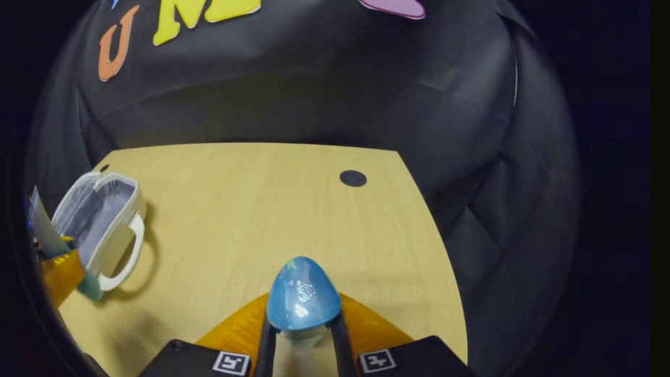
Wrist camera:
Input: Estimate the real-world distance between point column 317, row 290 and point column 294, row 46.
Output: Straight line: 49.3 cm.
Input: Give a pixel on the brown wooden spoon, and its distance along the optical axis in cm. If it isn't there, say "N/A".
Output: N/A
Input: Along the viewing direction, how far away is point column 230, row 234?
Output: I'd estimate 31.0 cm.
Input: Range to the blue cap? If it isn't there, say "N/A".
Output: Its depth is about 10.7 cm.
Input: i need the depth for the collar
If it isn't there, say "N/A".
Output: N/A
